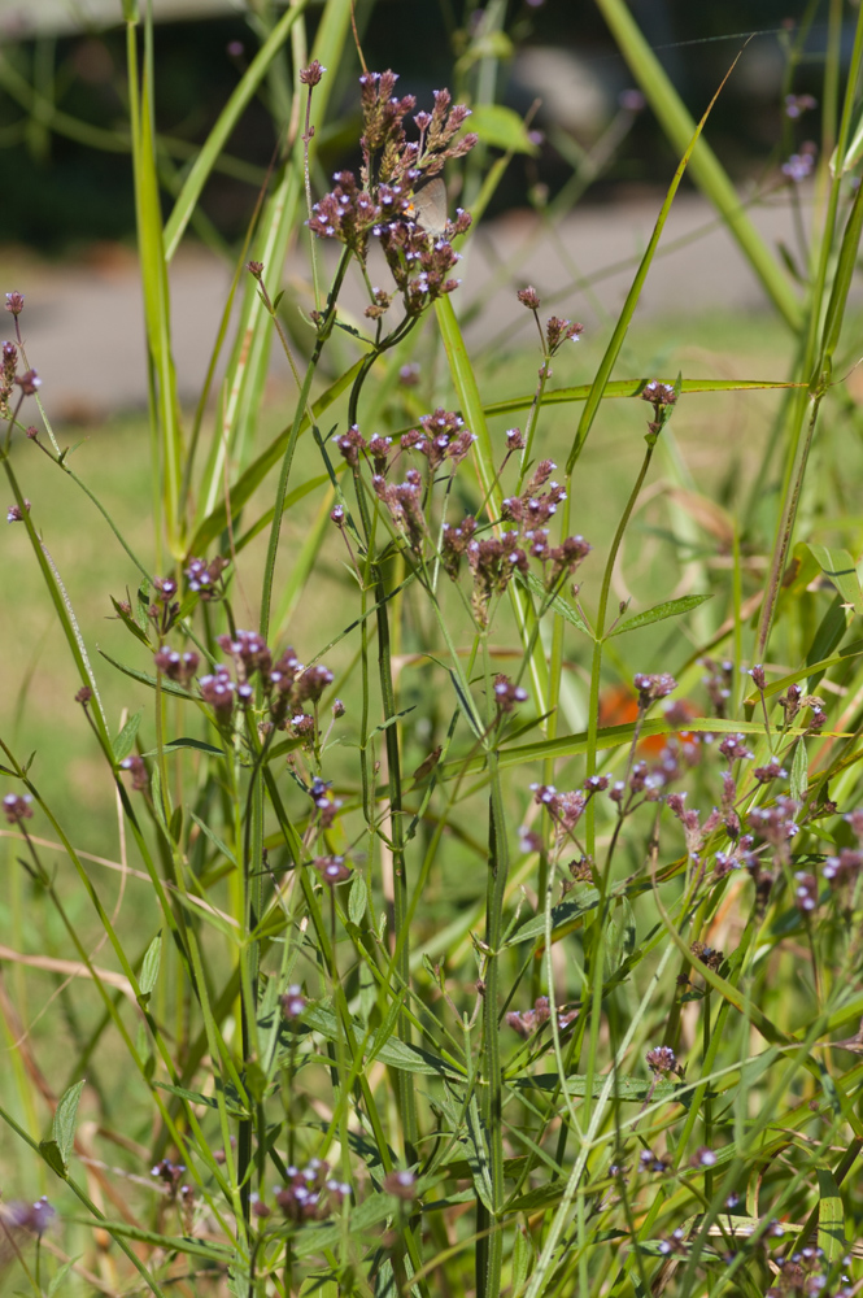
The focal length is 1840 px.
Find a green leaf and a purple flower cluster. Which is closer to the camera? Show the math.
Green leaf: pixel (630, 391), depth: about 92.2 cm
Purple flower cluster: pixel (395, 194), depth: about 78.8 cm
Comparison: 78.8 < 92.2
Closer: purple flower cluster
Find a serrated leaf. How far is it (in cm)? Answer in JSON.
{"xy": [661, 613], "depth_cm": 84.0}
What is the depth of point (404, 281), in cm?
80.3
